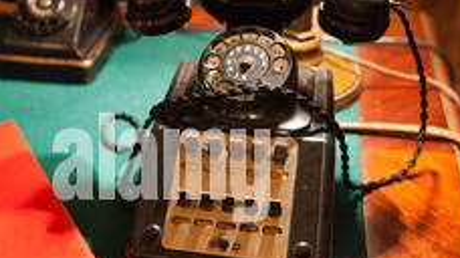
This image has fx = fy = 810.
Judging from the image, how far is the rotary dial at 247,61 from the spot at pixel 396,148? 20.0 centimeters.
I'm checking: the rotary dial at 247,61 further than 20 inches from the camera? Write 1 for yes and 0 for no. 1
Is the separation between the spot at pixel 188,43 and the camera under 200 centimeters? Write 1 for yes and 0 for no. 1
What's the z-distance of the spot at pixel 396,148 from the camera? 80.1 centimeters.
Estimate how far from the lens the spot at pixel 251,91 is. 68.9 centimeters.
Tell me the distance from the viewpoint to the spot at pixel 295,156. 64.9 centimeters.
